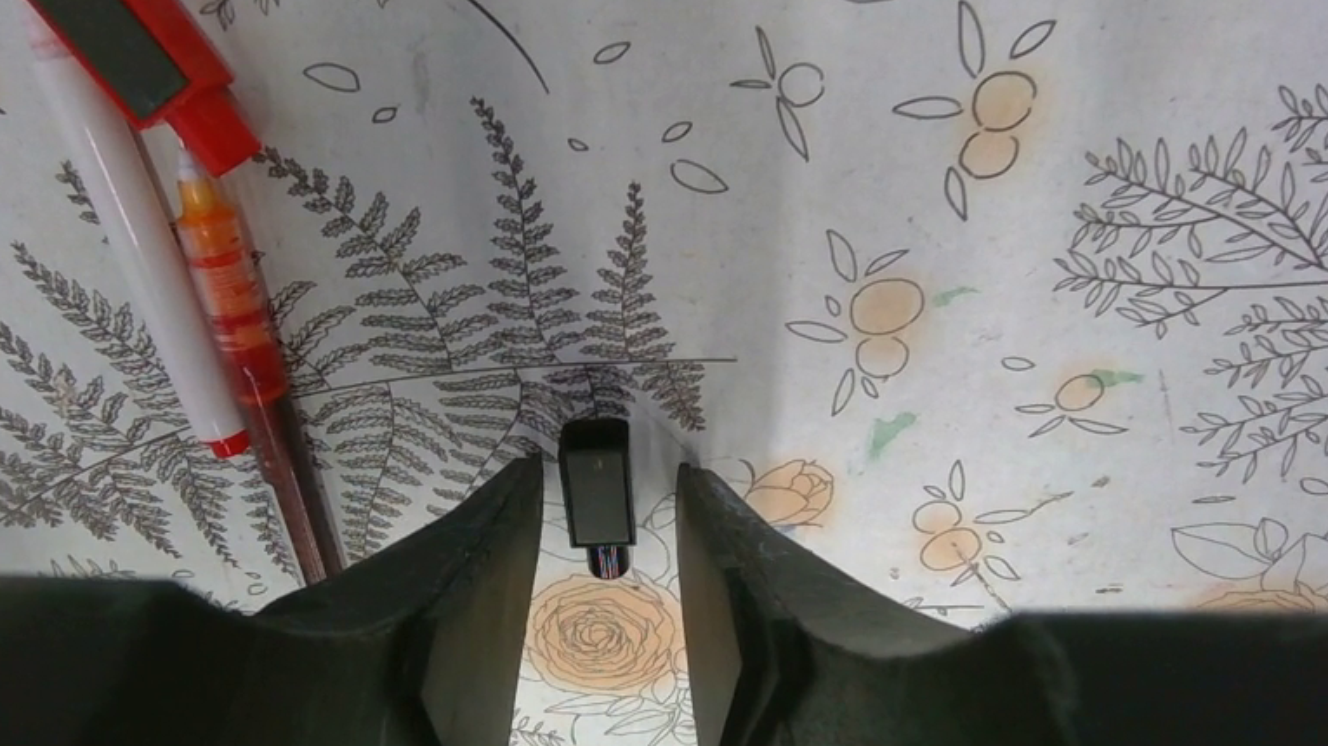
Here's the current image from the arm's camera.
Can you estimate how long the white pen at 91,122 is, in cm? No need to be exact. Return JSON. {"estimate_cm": 7}
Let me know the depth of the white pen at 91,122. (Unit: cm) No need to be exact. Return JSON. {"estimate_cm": 11}
